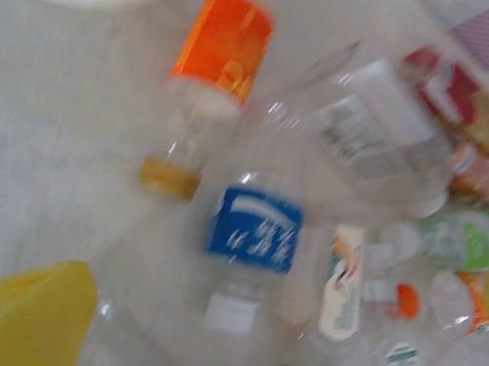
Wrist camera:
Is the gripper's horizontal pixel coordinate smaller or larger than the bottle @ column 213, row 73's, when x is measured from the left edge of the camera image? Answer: Larger.
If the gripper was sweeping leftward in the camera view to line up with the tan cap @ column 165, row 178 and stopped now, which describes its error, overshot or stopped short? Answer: Stopped short.
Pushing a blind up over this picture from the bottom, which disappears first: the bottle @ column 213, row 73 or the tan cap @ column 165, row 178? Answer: The tan cap.
